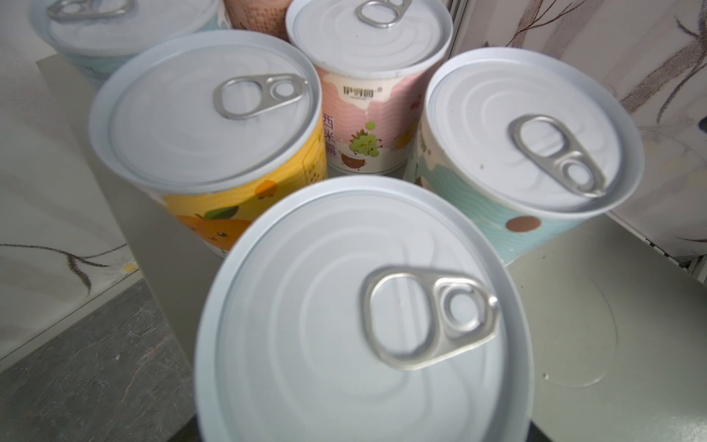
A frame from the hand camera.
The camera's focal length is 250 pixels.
camera range to the surface at (227, 104): 9 centimeters
lens-to-surface at (150, 241) distance: 13 centimeters
camera depth of the surface at (255, 227): 7 centimeters
depth of the surface at (331, 105): 11 centimeters
the surface at (633, 17) z distance from camera: 42 centimeters
distance between the surface at (255, 227) and the surface at (227, 104): 5 centimeters
